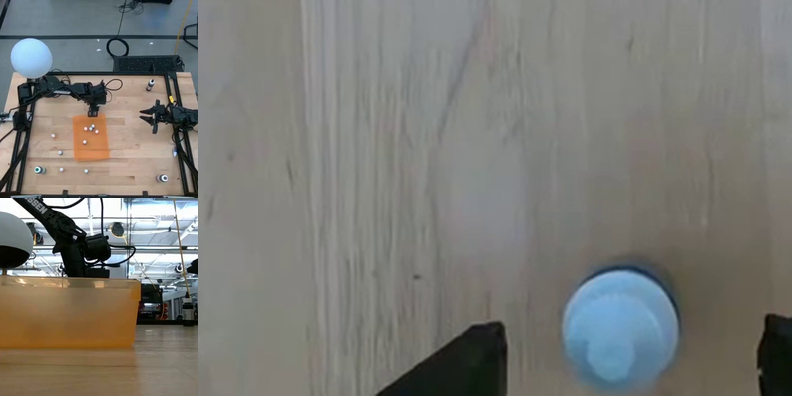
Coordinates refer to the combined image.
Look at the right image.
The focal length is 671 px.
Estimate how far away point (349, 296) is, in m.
0.137
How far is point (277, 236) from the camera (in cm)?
13.8
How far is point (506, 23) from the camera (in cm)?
12.9
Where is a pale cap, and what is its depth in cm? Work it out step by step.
Location: (619, 333)
Edges: (620, 265), (620, 391)
Size in the image = 391 - 265 = 126 px
Actual size ≈ 1.8 cm
Distance = focal length × actual size / size in the image = 671 × 1.8 / 126 = 9.6 cm
